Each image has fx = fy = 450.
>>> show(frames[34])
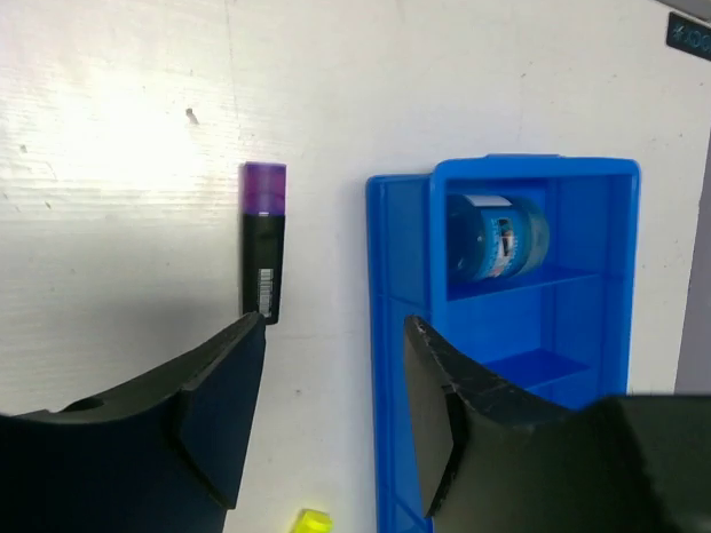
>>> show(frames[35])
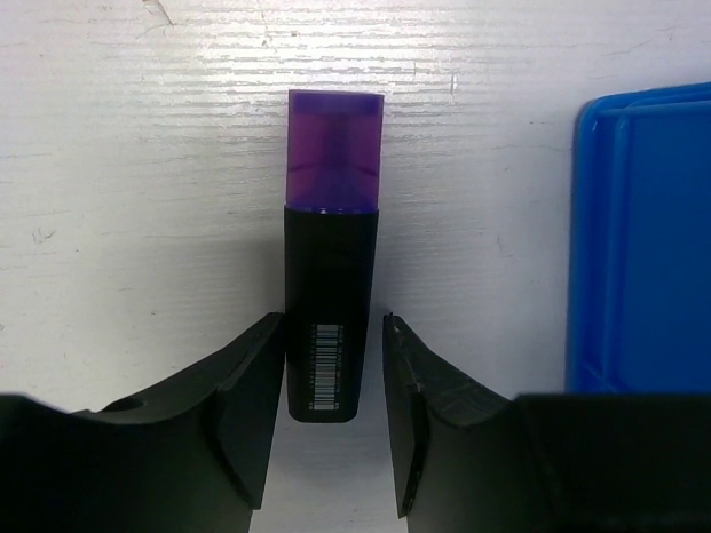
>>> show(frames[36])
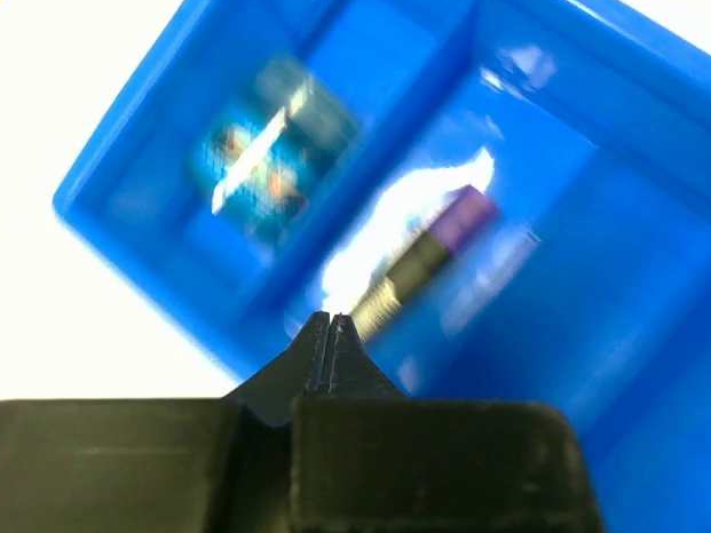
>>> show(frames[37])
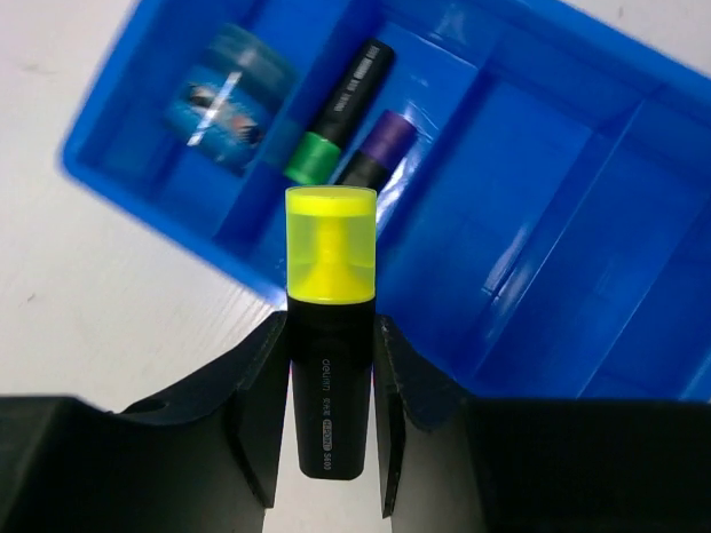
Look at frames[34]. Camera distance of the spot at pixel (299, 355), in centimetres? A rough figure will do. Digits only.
32
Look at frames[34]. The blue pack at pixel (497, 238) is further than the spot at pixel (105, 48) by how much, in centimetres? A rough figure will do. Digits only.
6
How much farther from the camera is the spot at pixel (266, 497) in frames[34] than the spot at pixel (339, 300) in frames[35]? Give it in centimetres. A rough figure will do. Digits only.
19
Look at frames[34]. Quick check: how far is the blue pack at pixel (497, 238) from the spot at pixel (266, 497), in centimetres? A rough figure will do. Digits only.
25
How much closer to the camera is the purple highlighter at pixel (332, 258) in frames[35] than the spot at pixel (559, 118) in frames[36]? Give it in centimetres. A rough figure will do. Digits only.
10
